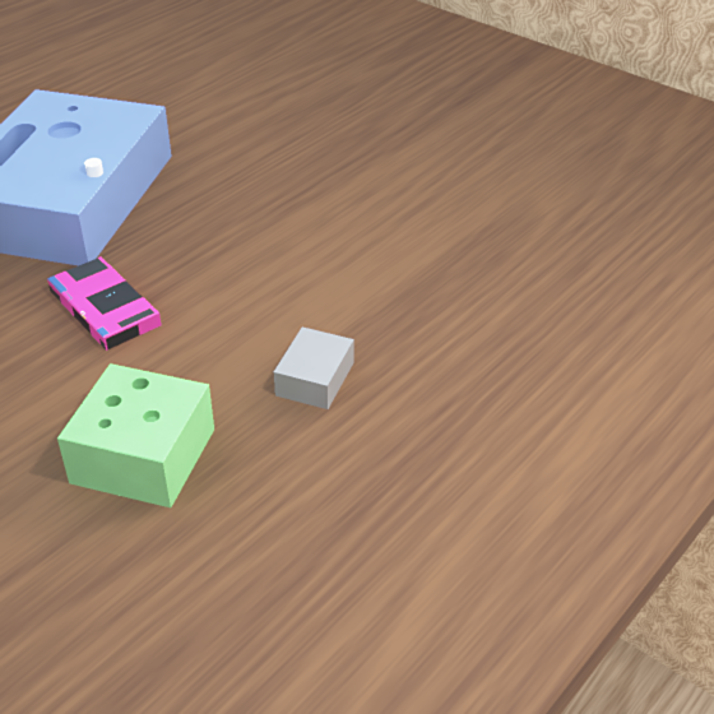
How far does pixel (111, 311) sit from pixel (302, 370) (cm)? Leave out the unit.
14.0
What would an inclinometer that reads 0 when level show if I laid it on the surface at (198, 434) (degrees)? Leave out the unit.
90
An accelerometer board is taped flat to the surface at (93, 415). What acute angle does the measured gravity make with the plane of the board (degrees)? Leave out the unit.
89
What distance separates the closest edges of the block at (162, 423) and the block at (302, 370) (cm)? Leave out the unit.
4.4
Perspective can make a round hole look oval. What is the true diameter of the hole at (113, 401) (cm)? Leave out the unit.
0.9
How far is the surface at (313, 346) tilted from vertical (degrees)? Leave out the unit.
90
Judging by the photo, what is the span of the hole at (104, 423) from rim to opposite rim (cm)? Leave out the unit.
0.7
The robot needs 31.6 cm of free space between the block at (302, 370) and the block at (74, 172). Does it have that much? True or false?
false
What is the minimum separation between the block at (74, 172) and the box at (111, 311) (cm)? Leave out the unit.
0.9
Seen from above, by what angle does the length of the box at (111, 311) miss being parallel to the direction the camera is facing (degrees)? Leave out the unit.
39
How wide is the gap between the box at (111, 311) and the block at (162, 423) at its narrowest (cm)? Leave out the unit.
5.4
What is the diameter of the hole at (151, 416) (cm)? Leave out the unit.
0.9
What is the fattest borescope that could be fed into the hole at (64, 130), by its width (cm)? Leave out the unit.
2.5
